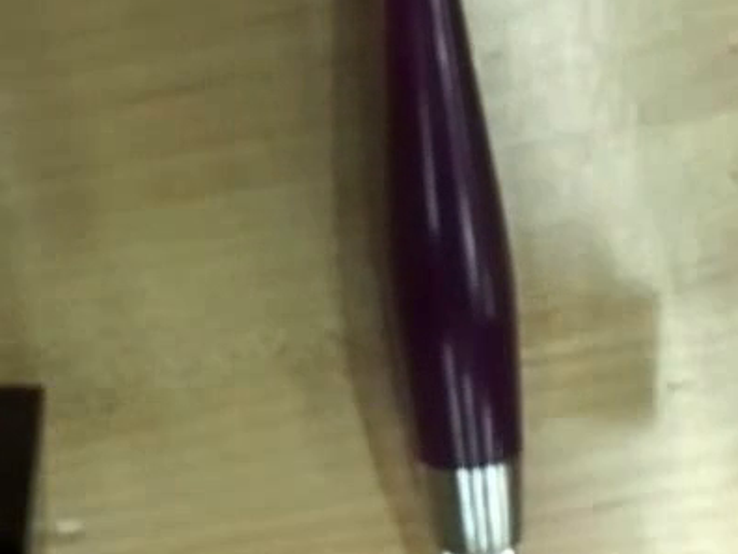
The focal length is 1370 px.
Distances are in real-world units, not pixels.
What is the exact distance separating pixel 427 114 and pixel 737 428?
0.207ft

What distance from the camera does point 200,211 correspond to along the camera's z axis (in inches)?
6.41

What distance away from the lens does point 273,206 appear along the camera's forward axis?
6.50 inches

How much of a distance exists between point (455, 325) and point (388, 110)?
0.086 ft

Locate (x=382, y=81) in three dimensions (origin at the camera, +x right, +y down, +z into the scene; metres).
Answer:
(0.001, -0.023, 0.165)

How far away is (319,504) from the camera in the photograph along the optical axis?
175 mm

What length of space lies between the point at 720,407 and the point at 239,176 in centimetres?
7.2

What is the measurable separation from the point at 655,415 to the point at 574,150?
3.7 cm

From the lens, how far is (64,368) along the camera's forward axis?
16.3cm

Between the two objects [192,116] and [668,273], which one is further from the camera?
[668,273]

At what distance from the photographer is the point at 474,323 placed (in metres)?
0.16

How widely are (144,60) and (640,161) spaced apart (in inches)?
2.48

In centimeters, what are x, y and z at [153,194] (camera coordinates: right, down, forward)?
(-2.6, -1.0, 16.1)

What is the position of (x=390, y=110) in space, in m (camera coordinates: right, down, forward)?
(0.002, -0.019, 0.161)

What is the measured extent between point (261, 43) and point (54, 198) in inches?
1.19

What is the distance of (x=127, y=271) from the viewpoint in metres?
0.16

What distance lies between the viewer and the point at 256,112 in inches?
6.38

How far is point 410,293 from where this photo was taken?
0.538ft

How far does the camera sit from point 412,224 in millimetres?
162
